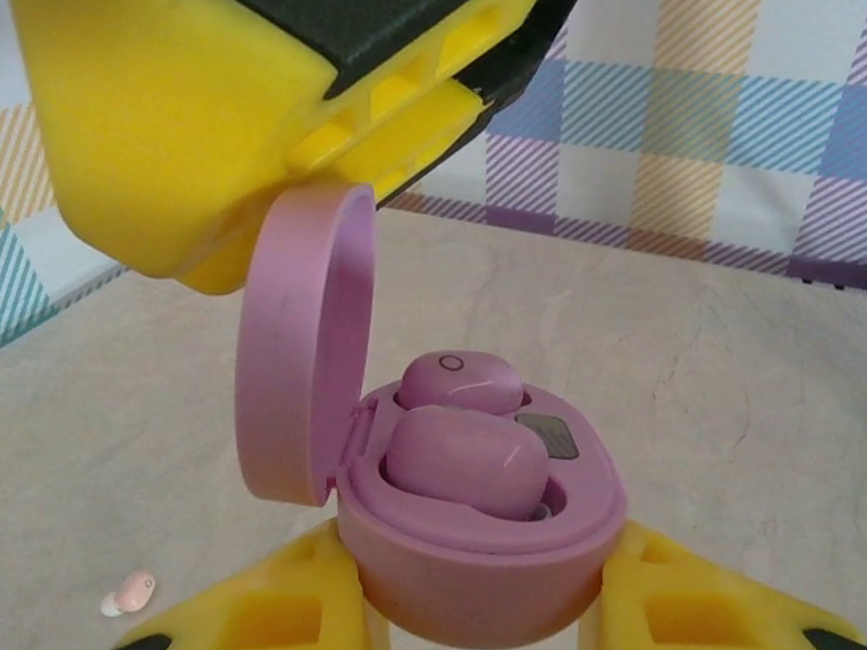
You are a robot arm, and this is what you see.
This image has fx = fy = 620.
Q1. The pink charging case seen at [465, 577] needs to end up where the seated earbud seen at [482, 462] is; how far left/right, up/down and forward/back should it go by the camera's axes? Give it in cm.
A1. right: 0 cm, up: 1 cm, forward: 1 cm

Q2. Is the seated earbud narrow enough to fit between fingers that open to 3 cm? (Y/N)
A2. Y

